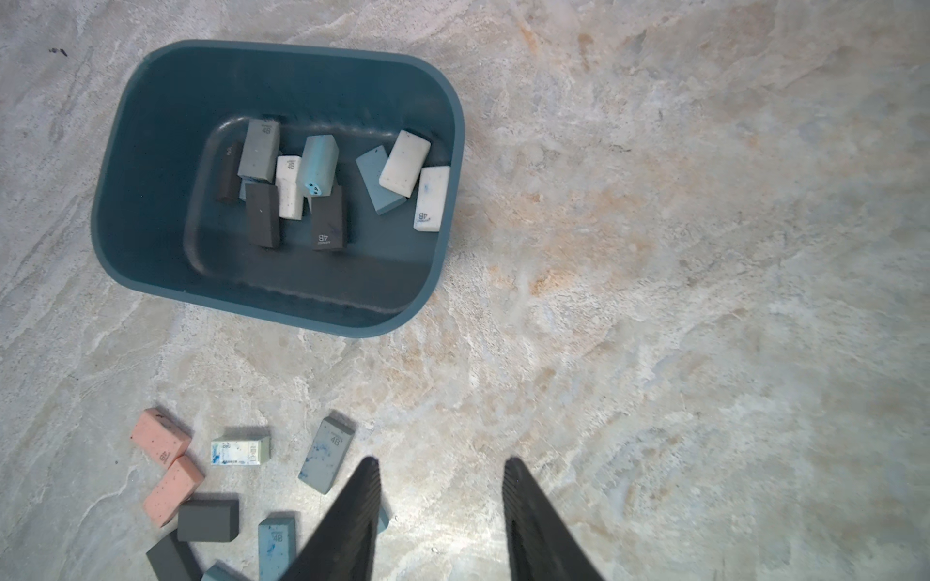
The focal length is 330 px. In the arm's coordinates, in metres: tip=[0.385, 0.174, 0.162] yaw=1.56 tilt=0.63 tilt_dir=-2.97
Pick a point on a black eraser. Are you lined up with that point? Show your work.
Black eraser: pixel (208, 519)
Going straight down, the gripper lands at: (471, 398)
Gap right in the image ≈ -0.197 m
Gap up in the image ≈ -0.087 m
Image right, in the arm's axes = (cos(yaw), sin(yaw)) = (cos(1.56), sin(1.56)) = (0.011, 1.000)
Image up, in the arm's axes = (-sin(yaw), cos(yaw)) = (-1.000, 0.011)
Move = gap right × image right + gap up × image up = -0.197 × (0.011, 1.000) + (-0.087) × (-1.000, 0.011) = (0.085, -0.198) m
New position = tip + move = (0.385, 0.174) + (0.085, -0.198) = (0.470, -0.024) m
Distance to move = √(0.085² + (-0.198)²) = 0.215 m
Lined up (within 0.02 m)? 0.215 ≥ 0.02, so no
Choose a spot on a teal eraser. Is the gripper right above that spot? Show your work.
Teal eraser: pixel (385, 200)
Going straight down, the gripper lands at: (471, 398)
Gap right in the image ≈ -0.063 m
Gap up in the image ≈ 0.136 m
Image right, in the arm's axes = (cos(yaw), sin(yaw)) = (cos(1.56), sin(1.56)) = (0.011, 1.000)
Image up, in the arm's axes = (-sin(yaw), cos(yaw)) = (-1.000, 0.011)
Move = gap right × image right + gap up × image up = -0.063 × (0.011, 1.000) + 0.136 × (-1.000, 0.011) = (-0.137, -0.062) m
New position = tip + move = (0.385, 0.174) + (-0.137, -0.062) = (0.248, 0.112) m
Distance to move = √((-0.137)² + (-0.062)²) = 0.150 m
Lined up (within 0.02 m)? 0.150 ≥ 0.02, so no
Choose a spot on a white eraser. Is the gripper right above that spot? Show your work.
White eraser: pixel (411, 148)
Going straight down, the gripper lands at: (471, 398)
Gap right in the image ≈ -0.043 m
Gap up in the image ≈ 0.173 m
Image right, in the arm's axes = (cos(yaw), sin(yaw)) = (cos(1.56), sin(1.56)) = (0.011, 1.000)
Image up, in the arm's axes = (-sin(yaw), cos(yaw)) = (-1.000, 0.011)
Move = gap right × image right + gap up × image up = -0.043 × (0.011, 1.000) + 0.173 × (-1.000, 0.011) = (-0.173, -0.041) m
New position = tip + move = (0.385, 0.174) + (-0.173, -0.041) = (0.212, 0.133) m
Distance to move = √((-0.173)² + (-0.041)²) = 0.178 m
Lined up (within 0.02 m)? 0.178 ≥ 0.02, so no
